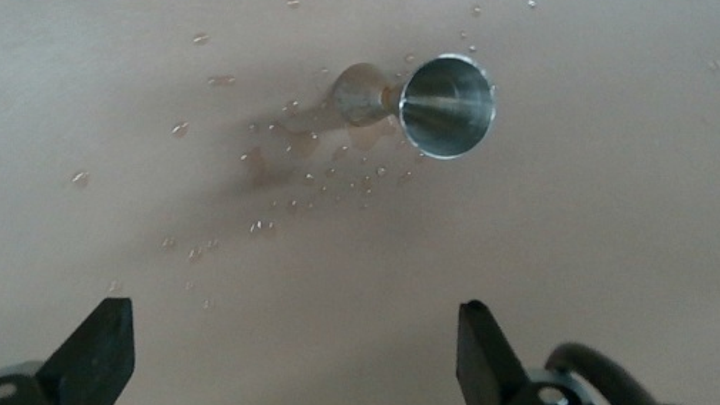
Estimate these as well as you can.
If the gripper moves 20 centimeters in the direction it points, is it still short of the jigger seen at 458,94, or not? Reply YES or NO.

NO

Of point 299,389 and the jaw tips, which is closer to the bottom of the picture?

point 299,389

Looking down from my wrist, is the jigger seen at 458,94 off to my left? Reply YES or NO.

NO

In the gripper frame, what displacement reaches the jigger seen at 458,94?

7.2 centimeters to the right, 6.6 centimeters up, 11.1 centimeters forward

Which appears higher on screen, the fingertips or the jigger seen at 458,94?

the jigger seen at 458,94

